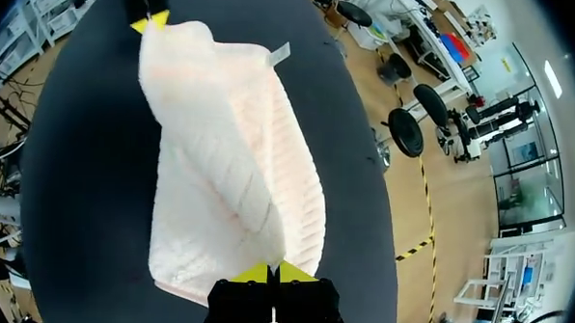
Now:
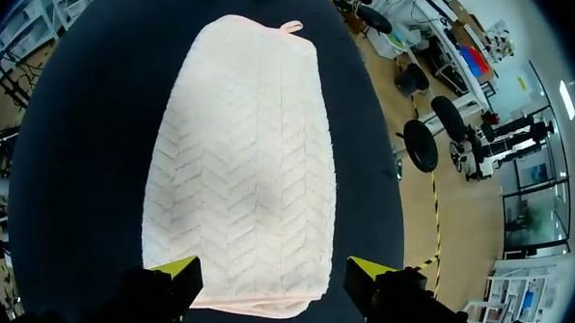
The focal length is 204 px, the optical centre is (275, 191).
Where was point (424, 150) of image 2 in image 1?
[410, 137]
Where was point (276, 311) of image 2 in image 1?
hidden
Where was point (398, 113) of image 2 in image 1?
[382, 102]
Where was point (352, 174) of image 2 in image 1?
[340, 163]
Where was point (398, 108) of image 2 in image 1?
[382, 97]
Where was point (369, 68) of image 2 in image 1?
[352, 61]
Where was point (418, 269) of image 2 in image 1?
[414, 251]
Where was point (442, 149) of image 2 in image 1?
[427, 135]
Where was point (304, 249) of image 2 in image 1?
[306, 226]
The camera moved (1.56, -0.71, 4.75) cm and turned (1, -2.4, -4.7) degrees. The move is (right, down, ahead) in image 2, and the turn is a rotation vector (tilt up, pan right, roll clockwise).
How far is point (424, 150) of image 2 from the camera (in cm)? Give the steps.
Same point in image 1: (410, 137)
Lens distortion: too large to triangulate
Depth by eye ≈ 87.6 cm
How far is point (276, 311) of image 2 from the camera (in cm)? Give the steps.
Same point in image 1: hidden, so can't triangulate
Depth by eye ≈ 19.5 cm
